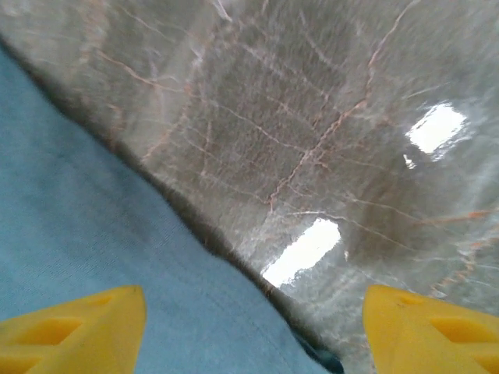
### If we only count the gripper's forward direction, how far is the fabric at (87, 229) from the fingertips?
~0.7 inches

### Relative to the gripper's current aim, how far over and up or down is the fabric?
Left by 2.2 inches and up by 0.5 inches

